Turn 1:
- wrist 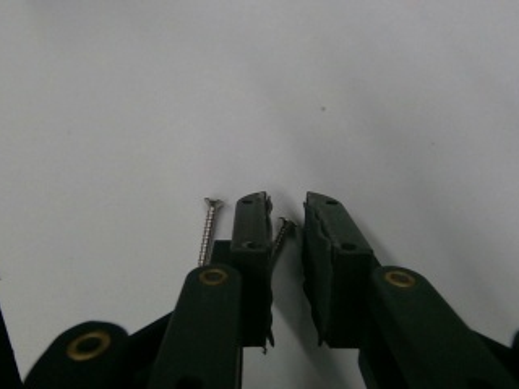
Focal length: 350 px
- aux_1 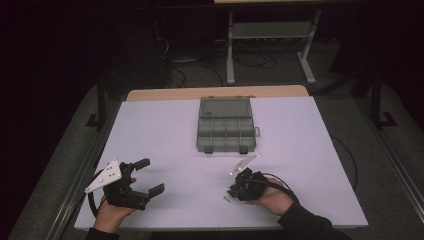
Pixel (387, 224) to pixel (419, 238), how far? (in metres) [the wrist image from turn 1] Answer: Somewhere around 0.010 meters.
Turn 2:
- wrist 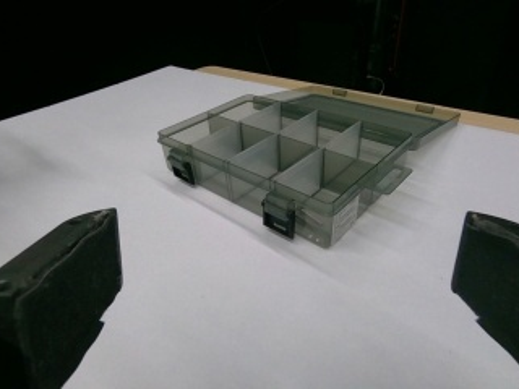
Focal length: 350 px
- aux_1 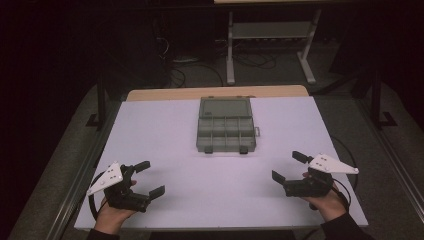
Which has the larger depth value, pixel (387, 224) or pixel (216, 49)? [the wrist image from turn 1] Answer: I'd go with pixel (216, 49).
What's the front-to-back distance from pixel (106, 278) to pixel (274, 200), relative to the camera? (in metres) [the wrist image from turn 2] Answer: Roughly 0.165 meters farther from the camera.
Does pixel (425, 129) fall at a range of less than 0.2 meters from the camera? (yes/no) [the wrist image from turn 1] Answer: Yes
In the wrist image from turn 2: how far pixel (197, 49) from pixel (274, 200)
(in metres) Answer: 1.076 meters or so.
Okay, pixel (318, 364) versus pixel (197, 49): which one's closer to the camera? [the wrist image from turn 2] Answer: That's pixel (318, 364).
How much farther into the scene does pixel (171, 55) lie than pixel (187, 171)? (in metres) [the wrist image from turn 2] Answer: 0.790 meters.
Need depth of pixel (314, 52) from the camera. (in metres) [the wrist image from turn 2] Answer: Depth: 1.454 meters.
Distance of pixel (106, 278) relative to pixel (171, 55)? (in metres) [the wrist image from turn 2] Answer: Best guess: 1.143 meters.
